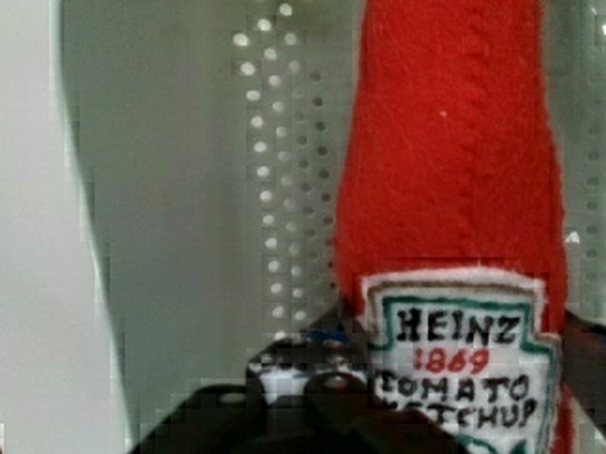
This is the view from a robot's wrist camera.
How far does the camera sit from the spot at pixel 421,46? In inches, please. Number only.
5.2
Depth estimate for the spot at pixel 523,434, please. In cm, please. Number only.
13.4
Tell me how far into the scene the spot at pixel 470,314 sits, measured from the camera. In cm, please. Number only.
13.2
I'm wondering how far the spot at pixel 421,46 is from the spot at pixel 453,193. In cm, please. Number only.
3.5
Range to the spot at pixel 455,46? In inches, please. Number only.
5.2
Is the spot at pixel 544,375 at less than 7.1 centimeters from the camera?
No
